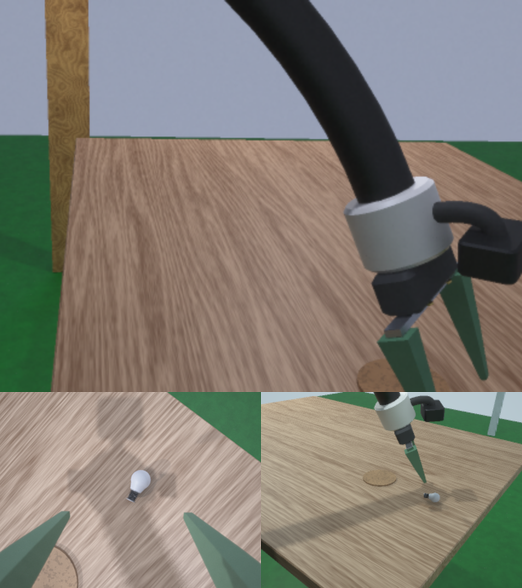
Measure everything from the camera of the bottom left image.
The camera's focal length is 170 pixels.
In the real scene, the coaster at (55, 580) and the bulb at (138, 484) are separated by 0.144 metres, point to point.
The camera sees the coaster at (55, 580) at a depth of 0.184 metres.
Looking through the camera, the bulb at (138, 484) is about 0.171 metres away.
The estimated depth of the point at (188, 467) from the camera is 0.186 metres.
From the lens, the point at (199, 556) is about 0.175 metres away.
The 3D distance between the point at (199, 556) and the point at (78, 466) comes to 0.169 metres.
